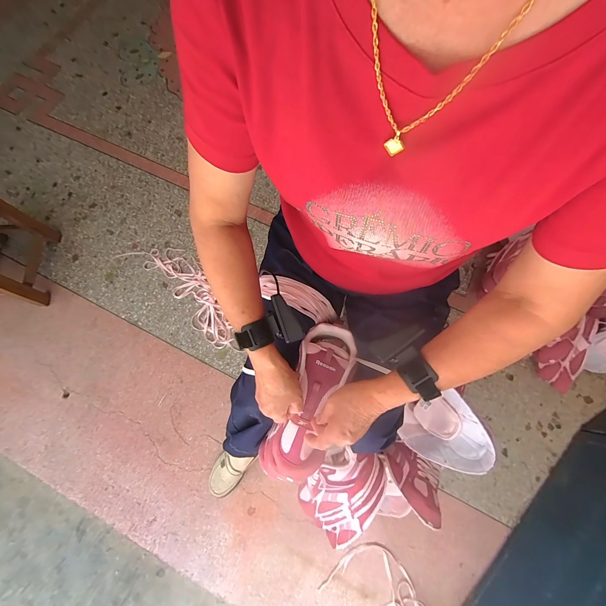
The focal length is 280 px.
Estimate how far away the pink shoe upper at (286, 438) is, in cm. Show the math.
Edges: (343, 327), (281, 480)
Actual size ≈ 27.6 cm
Size in the image = √((343 - 281)² + (480 - 327)²) = 165 px
Distance = focal length × actual size / size in the image = 280 × 27.6 / 165 = 46.8 cm
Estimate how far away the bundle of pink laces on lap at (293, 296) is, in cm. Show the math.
Edges: (259, 278), (337, 317)
Actual size ≈ 15.5 cm
Size in the image = √((337 - 259)² + (317 - 278)²) = 87 px
Distance = focal length × actual size / size in the image = 280 × 15.5 / 87 = 49.9 cm
